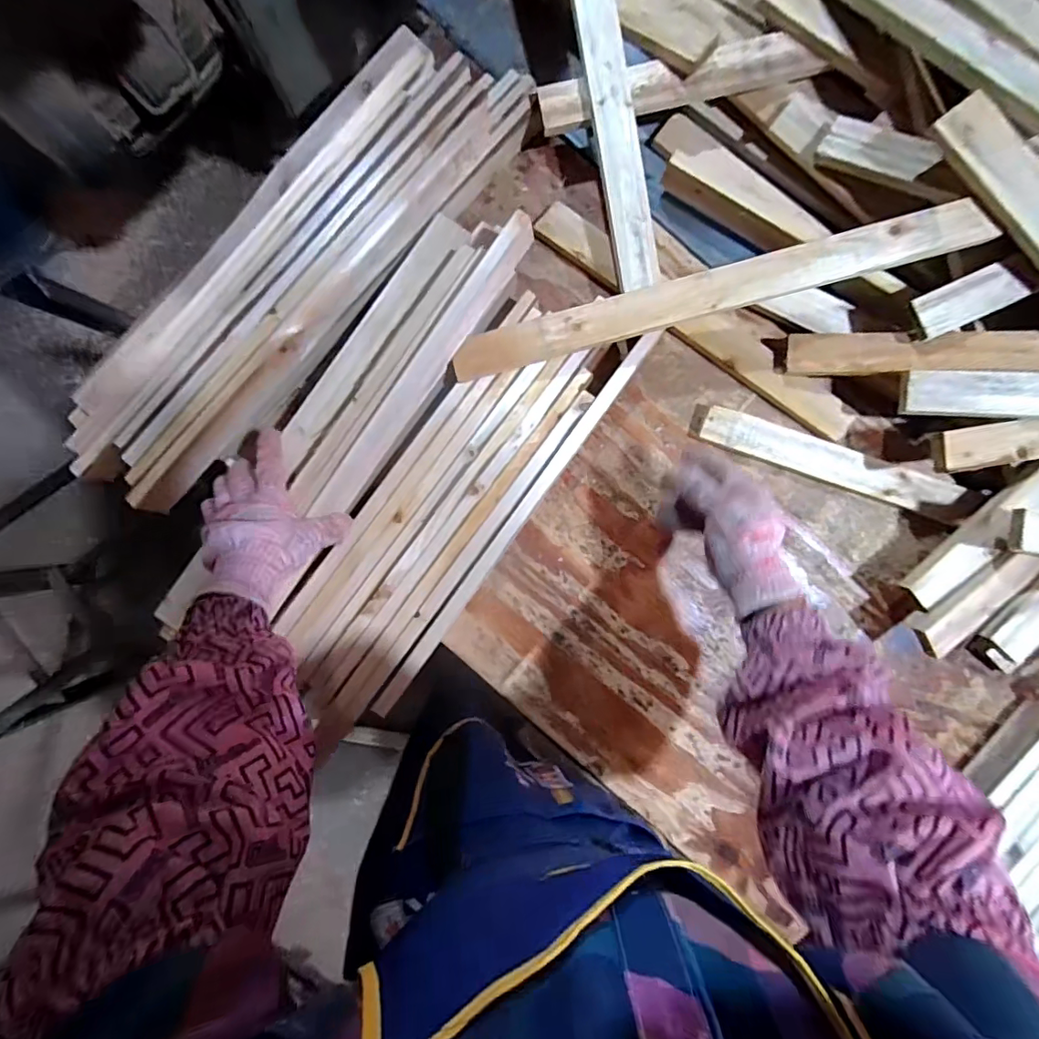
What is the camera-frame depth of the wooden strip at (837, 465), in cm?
56.4
